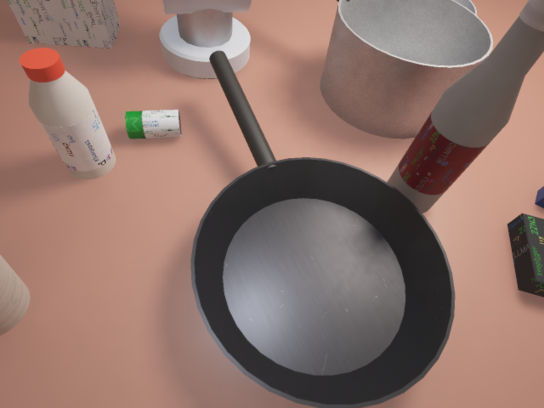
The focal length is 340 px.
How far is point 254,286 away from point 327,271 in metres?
0.08

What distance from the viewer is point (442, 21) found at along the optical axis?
1.629ft

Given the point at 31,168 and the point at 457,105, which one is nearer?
the point at 457,105

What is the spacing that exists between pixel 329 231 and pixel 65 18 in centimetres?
47.1

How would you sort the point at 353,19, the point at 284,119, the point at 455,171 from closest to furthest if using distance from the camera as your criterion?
the point at 455,171
the point at 284,119
the point at 353,19

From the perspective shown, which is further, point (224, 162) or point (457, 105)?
point (224, 162)

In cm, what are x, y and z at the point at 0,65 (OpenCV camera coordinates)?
(-37.8, -19.2, 46.9)

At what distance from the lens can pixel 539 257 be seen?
354 mm

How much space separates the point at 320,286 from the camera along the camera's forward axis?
0.34 metres

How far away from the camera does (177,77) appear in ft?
1.63

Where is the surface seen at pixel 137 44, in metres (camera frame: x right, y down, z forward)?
(-0.212, -0.251, 0.530)

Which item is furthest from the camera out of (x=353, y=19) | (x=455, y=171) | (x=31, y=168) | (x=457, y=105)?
(x=353, y=19)

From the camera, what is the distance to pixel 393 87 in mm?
407

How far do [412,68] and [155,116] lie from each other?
30.2 cm

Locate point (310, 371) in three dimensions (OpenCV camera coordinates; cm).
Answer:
(3.3, 14.4, 29.1)

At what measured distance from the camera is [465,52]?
1.563 feet

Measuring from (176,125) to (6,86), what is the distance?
0.25 meters

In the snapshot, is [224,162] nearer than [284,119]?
Yes

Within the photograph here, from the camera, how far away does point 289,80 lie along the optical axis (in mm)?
521

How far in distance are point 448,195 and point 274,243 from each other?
0.773ft

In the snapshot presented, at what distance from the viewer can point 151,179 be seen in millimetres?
390

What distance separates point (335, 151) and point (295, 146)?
53mm

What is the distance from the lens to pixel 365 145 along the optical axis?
458 mm
